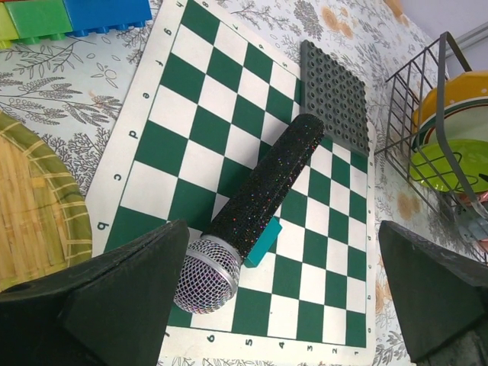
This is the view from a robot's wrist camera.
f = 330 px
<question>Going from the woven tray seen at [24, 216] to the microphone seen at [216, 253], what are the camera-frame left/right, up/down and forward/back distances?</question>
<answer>right 4 inches, down 1 inch and forward 2 inches</answer>
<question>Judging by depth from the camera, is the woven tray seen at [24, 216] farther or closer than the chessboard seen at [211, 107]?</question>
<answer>closer</answer>
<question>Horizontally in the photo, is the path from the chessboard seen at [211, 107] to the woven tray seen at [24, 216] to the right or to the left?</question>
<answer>left</answer>
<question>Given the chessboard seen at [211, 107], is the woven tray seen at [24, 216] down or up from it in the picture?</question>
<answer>down</answer>
